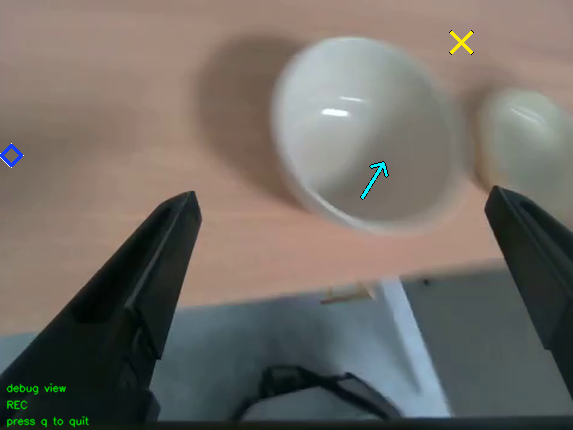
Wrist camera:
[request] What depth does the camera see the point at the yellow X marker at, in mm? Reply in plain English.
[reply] I'd say 350 millimetres.
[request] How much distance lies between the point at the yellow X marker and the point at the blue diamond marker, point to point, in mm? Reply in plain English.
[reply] 360 millimetres or so.
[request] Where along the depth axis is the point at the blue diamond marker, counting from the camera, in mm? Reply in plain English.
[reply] Close to 218 millimetres.
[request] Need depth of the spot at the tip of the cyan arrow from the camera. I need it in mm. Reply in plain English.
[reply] About 289 millimetres from the camera.
